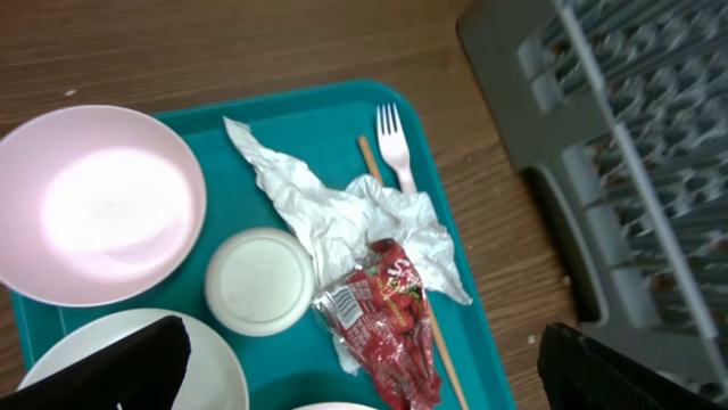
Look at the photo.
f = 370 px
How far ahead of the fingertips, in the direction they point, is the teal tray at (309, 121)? 23.4 cm.
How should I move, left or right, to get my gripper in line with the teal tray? Left.
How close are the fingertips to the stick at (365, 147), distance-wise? 23.1 cm.
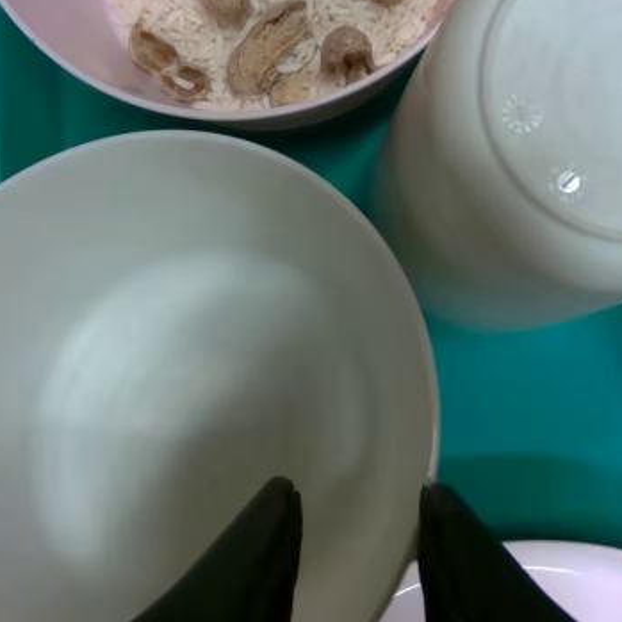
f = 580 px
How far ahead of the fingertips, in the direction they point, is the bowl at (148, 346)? 5.1 cm.
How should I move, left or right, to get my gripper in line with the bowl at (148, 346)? Left.
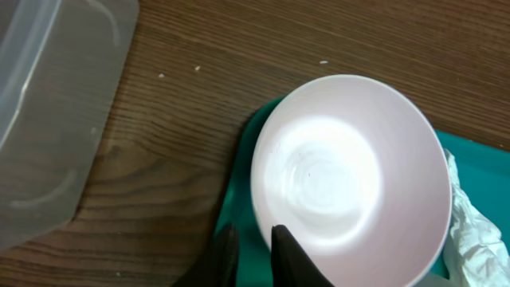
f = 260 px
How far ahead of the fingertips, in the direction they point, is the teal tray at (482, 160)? 10.6 cm.
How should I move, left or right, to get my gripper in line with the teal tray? Right.
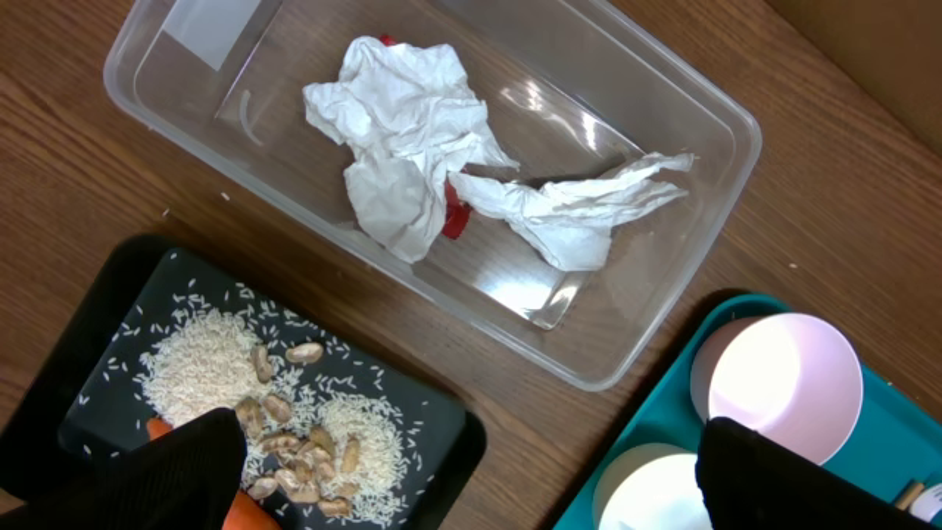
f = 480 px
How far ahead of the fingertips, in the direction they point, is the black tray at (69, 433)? 17.4 cm.
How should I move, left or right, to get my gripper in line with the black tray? Left.
